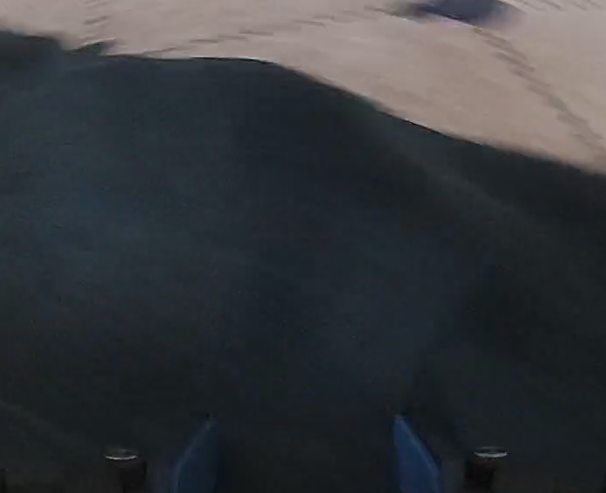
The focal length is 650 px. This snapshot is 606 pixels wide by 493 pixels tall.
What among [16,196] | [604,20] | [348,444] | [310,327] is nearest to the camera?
[348,444]

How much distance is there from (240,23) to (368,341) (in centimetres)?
24.1

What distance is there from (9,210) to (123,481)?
0.168 meters

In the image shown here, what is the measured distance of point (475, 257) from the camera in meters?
0.181

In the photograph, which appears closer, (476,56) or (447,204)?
(447,204)

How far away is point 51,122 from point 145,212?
0.080 meters

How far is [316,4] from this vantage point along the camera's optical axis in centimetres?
36.0

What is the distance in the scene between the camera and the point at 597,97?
26.6 cm

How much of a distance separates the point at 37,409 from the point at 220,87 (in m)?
0.138

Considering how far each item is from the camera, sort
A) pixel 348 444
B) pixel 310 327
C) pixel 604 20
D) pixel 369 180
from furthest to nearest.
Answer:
pixel 604 20 → pixel 369 180 → pixel 310 327 → pixel 348 444

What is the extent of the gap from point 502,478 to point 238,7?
0.342 m

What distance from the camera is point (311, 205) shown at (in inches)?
8.03

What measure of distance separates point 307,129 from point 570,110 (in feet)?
0.401

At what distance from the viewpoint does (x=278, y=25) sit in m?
0.344

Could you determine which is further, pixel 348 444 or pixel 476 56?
pixel 476 56

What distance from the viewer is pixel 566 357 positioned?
0.161m

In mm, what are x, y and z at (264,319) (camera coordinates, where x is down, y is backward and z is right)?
(20, -182, -11)

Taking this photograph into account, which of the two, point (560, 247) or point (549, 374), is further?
point (560, 247)

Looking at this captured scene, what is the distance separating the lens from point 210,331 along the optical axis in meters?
0.182

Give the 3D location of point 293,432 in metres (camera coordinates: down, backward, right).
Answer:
(0.046, -0.157, -0.002)

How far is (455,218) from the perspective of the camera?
0.189 m

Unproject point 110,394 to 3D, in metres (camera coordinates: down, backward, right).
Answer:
(0.041, -0.173, -0.054)

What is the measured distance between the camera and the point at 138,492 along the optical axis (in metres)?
0.092
